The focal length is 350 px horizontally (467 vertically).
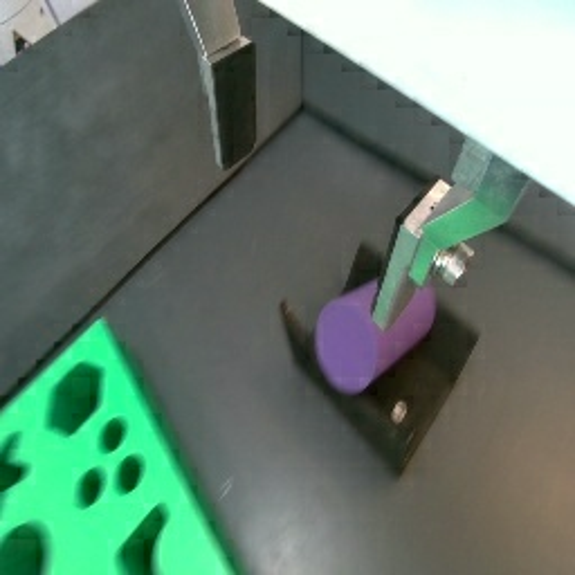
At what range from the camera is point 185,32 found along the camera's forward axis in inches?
17.13

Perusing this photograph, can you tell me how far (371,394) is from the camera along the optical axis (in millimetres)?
304

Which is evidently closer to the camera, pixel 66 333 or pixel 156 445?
pixel 156 445

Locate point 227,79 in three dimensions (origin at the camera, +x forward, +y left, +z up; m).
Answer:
(0.146, 0.022, 0.066)

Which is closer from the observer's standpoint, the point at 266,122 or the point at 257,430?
the point at 257,430

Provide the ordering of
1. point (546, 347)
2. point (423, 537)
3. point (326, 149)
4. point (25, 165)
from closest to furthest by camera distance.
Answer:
point (423, 537) < point (546, 347) < point (25, 165) < point (326, 149)

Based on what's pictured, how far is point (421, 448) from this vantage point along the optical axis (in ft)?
0.93

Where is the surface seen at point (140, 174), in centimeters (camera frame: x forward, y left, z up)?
(42.1, 16.9, 10.5)

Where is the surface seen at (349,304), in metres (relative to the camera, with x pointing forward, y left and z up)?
(0.235, -0.046, -0.007)

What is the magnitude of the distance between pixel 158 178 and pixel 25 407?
23.0 centimetres

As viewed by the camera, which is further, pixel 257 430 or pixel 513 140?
pixel 257 430

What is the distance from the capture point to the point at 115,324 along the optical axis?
39.8 centimetres

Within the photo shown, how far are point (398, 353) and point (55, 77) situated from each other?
1.368 ft

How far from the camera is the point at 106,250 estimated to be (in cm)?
41.0

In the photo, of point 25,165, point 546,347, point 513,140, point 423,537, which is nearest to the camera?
point 513,140

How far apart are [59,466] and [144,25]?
371 mm

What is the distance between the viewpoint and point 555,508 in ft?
0.82

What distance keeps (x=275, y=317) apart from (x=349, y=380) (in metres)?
0.14

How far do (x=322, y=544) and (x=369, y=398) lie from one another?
0.10 metres

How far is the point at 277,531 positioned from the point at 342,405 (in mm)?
91

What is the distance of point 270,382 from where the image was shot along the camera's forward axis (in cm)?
33.4

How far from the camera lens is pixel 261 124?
0.48 meters

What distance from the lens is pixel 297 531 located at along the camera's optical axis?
274 millimetres
